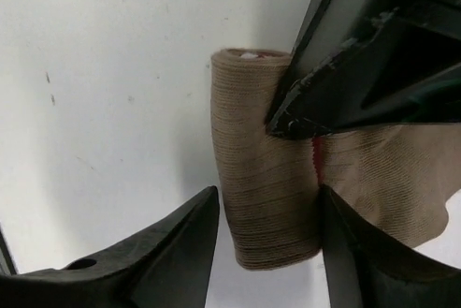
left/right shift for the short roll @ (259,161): 0.2cm to the left
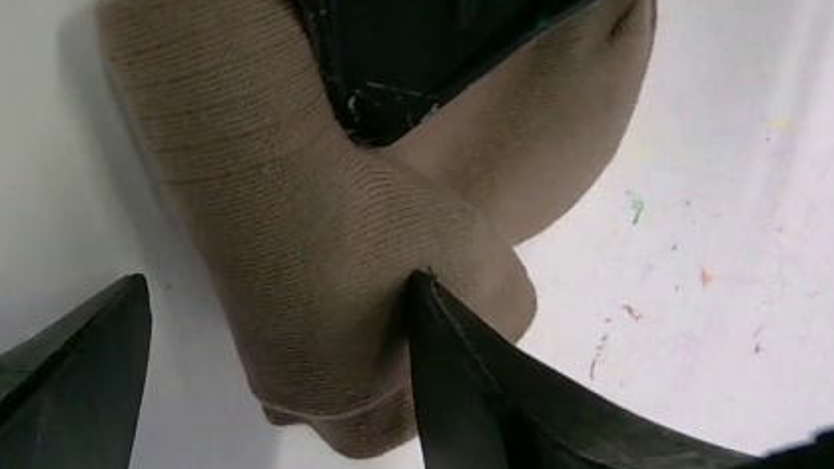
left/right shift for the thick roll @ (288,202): 0.3cm to the right
